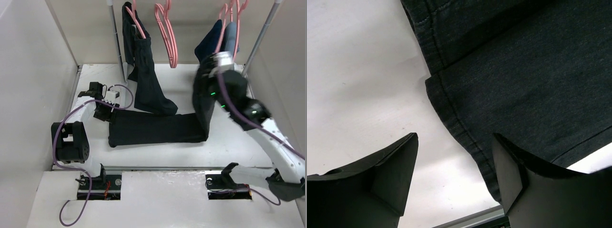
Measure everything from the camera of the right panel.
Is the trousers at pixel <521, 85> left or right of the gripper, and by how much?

Right 6.5 cm.

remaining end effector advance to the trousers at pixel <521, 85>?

Roughly 5.5 cm.

